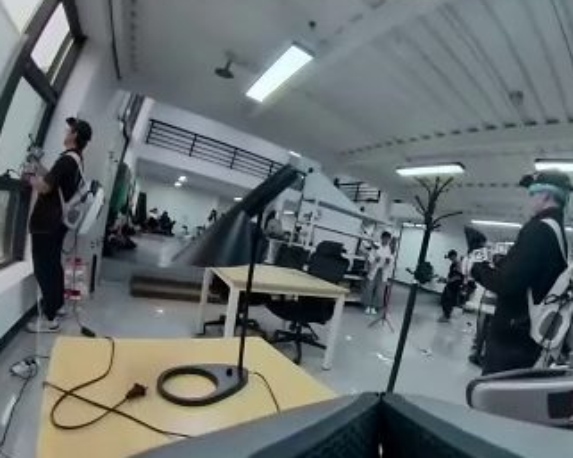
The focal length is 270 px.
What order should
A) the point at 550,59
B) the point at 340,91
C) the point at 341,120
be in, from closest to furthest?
the point at 550,59, the point at 340,91, the point at 341,120

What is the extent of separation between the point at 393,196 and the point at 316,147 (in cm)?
164.0

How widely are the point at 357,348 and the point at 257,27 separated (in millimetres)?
3420

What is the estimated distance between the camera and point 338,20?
191.0cm

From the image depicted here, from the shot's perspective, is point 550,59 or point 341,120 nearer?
point 550,59

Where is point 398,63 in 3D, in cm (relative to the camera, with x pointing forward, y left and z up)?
(215.9, -92.7, 157.2)

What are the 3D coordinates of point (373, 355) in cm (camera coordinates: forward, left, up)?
(265.0, -90.4, -140.7)

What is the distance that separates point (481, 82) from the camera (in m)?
1.884

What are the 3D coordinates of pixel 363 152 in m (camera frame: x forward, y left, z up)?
(4.386, -1.237, 1.326)

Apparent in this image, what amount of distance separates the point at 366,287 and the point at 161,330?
118.95 inches

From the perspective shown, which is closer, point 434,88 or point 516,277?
point 516,277

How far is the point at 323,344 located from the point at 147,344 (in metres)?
2.175

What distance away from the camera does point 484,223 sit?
427.4 cm

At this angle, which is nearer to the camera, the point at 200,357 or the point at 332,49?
the point at 200,357

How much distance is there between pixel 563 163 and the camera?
178.7 cm

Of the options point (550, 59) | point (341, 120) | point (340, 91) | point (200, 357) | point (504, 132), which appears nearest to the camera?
point (200, 357)

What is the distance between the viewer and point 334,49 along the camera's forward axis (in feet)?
6.774

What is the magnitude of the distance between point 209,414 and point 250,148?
567.6 cm

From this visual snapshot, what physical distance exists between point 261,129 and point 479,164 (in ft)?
11.570

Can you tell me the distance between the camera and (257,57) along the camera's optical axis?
2770mm

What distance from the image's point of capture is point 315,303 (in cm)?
243.4

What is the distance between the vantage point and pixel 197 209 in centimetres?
640.3

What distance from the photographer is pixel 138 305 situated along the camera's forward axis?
3000 mm
